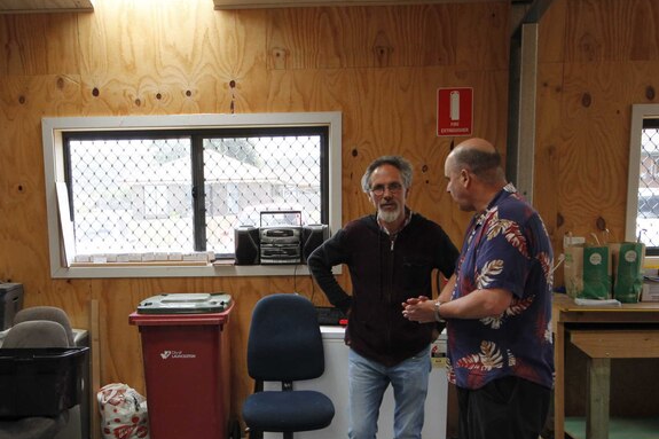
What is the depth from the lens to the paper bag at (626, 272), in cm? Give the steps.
Edges: (629, 241), (626, 303)
Physical size across the view: about 32.0 cm
Size in the image = sqrt((629 - 626)^2 + (303 - 241)^2) = 62 px
Focal length: about 690 px
Depth = focal length * physical size / size in the image = 690 * 32.0 / 62 = 356.1 cm
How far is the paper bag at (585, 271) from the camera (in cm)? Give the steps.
Edges: (586, 244), (586, 299)
Physical size across the view: about 28.5 cm
Size in the image = 299 - 244 = 55 px
Depth = focal length * physical size / size in the image = 690 * 28.5 / 55 = 357.5 cm
